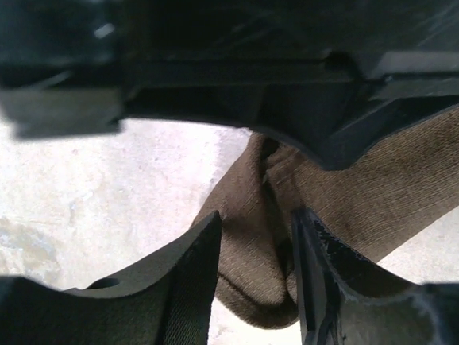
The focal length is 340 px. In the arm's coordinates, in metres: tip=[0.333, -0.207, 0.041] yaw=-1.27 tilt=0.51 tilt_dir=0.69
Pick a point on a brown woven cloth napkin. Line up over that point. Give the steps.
Brown woven cloth napkin: at (376, 201)
Going straight down, the gripper lands at: (262, 215)
Gap right in the picture ≈ 0.047 m
Gap up in the picture ≈ 0.007 m
Picture right, in the arm's axes = (cos(yaw), sin(yaw)) = (cos(-1.27), sin(-1.27)) = (0.296, -0.955)
Picture up, in the arm's axes = (-sin(yaw), cos(yaw)) = (0.955, 0.296)
Move = gap right * picture right + gap up * picture up = 0.047 * (0.296, -0.955) + 0.007 * (0.955, 0.296) = (0.021, -0.043) m
Target = tip + move = (0.333, -0.207) + (0.021, -0.043) = (0.354, -0.250) m
Length of the move = sqrt(0.021^2 + (-0.043)^2) = 0.048 m
Already lined up (within 0.02 m)? 0.048 >= 0.02, so no
